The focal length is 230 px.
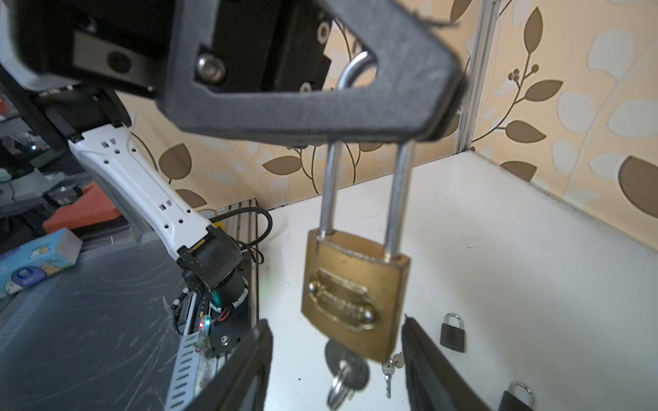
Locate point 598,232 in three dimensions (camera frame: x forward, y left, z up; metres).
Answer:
(0.461, -0.523, -0.061)

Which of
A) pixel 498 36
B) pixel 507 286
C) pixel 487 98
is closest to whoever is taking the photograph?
pixel 507 286

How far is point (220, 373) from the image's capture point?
0.212ft

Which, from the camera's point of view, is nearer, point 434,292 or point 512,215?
point 434,292

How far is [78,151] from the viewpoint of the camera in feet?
0.966

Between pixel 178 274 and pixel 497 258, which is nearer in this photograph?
pixel 497 258

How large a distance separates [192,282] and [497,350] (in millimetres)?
457

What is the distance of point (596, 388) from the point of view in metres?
0.285

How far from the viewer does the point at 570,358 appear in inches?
12.26

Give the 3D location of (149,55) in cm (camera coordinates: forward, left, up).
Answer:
(7.5, 6.1, 4.4)

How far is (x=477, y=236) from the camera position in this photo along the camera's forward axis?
49.0 cm

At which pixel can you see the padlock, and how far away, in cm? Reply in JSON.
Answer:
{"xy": [352, 299], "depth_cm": 6.0}

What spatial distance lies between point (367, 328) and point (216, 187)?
2.297 feet

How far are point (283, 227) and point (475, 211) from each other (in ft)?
1.544

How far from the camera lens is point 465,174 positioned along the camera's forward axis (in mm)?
672

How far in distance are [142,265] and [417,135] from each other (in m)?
0.709

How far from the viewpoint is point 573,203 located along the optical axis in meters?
0.544

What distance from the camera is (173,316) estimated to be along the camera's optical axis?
0.430 meters
